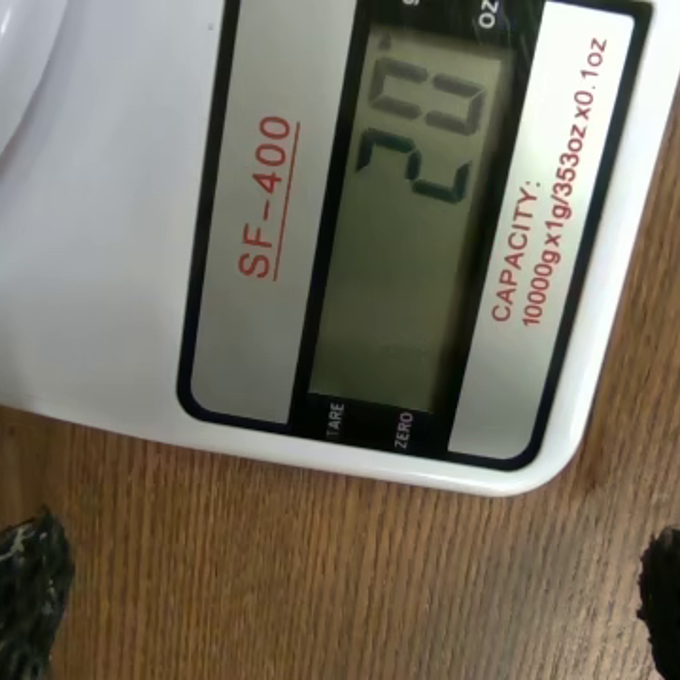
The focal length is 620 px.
**Question:** For this image, determine the depth of the scale located at x=250, y=242. In centimeters, please. Tell me briefly.
**Answer:** Maybe 8.7 centimeters.

**Question:** How far left/right must the TCP travel to sit in line with the scale located at x=250, y=242, in centimeters? Tell me briefly.
**Answer:** About 1.6 centimeters left, I think.

**Question:** Are the gripper fingertips closer than 3 centimeters to the display located at x=435, y=78? Reply YES or NO.
**Answer:** NO

